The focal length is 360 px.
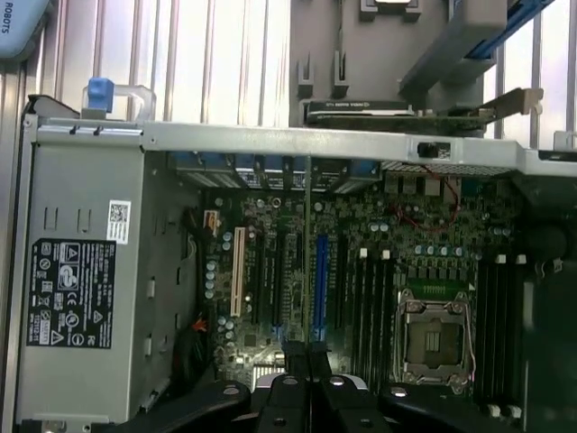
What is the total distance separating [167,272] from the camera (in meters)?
0.268

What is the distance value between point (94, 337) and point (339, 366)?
234 millimetres

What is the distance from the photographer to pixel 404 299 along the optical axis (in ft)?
1.164

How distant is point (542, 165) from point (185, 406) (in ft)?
0.813

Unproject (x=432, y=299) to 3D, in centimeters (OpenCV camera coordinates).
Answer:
(14.5, 8.0, 35.5)

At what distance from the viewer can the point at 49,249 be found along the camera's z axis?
20.9 cm

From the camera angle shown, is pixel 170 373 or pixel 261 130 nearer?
pixel 261 130

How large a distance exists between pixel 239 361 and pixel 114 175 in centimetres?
22.6

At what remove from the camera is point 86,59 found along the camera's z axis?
1.243 feet

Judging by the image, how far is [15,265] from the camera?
0.209m

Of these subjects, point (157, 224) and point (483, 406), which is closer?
point (157, 224)

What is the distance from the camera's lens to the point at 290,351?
14.0 centimetres

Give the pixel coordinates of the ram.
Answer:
(307, 225)

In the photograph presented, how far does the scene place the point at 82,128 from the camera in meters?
0.211

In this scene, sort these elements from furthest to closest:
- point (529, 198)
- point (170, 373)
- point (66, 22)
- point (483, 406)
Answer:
point (66, 22) → point (483, 406) → point (529, 198) → point (170, 373)

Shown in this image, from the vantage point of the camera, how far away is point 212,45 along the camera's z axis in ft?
1.253

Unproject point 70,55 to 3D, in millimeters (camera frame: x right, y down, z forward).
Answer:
(-234, -178, 378)

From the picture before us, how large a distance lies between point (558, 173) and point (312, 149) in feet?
0.528
